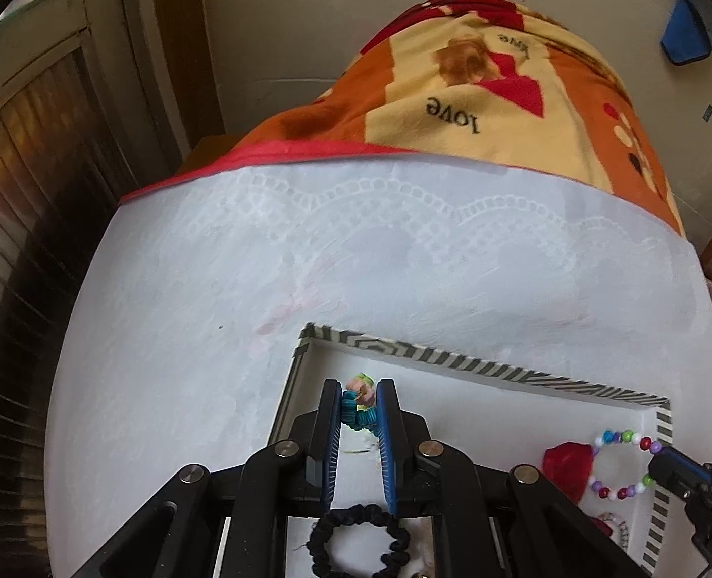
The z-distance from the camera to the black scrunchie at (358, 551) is 5.4 inches.
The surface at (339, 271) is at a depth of 8.3 inches.
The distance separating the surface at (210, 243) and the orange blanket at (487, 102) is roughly 10.8 inches.
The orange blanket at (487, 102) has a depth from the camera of 9.4 inches.
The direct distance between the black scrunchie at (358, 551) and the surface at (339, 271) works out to 7.3 inches.
